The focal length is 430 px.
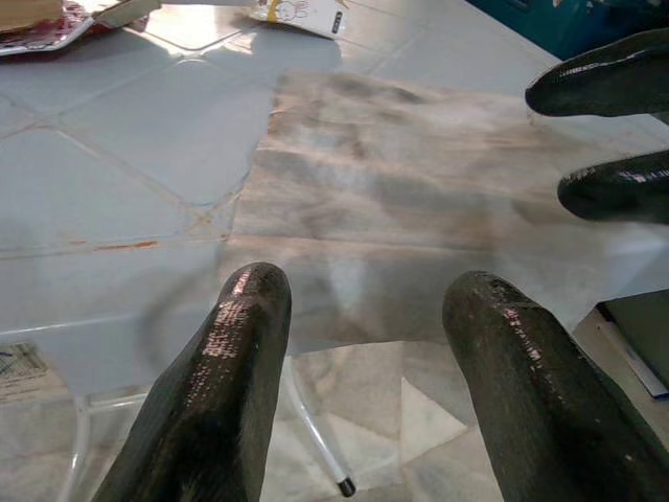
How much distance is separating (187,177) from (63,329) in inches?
3.26

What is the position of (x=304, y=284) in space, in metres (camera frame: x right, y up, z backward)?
(-0.011, -0.012, -0.148)

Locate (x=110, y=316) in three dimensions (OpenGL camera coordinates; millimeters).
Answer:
(-71, -20, -132)

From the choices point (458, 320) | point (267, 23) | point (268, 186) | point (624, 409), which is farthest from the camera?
point (267, 23)

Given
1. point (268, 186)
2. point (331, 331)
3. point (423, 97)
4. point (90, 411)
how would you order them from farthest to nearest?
point (90, 411)
point (423, 97)
point (268, 186)
point (331, 331)

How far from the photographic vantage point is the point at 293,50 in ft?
1.008

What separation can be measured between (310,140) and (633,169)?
139 millimetres

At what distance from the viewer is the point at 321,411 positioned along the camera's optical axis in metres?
0.884

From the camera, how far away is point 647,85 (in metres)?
0.149

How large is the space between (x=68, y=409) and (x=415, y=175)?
92.3 centimetres

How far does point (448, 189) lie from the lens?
196 millimetres

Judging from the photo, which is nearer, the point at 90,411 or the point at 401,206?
the point at 401,206

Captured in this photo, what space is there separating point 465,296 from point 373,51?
0.950 feet

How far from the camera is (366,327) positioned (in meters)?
0.153

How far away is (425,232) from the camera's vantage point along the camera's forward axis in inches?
6.89

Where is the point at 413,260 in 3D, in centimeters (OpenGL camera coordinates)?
(3.0, -0.4, -16.4)

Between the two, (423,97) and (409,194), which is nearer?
(409,194)

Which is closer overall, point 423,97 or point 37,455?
point 423,97

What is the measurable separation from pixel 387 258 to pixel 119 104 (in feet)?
0.561

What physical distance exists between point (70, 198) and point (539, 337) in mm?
176

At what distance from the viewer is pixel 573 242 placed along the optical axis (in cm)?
17.5

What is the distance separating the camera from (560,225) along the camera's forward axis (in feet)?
0.594

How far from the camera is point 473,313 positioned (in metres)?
0.086
